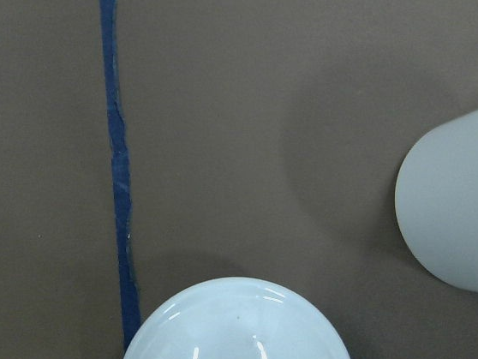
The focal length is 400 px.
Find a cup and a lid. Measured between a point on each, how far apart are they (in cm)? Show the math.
Cup: at (451, 208), depth: about 17.9 cm
Lid: at (236, 338), depth: about 18.5 cm
Offset across the image: about 11.3 cm
Depth offset = 18.5 - 17.9 = 0.6 cm
Distance = sqrt(offset across the image^2 + depth offset^2) = sqrt(11.3^2 + 0.6^2) = 11.3 cm
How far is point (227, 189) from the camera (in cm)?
22.1
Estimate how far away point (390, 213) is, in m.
0.228
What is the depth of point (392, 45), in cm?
23.8
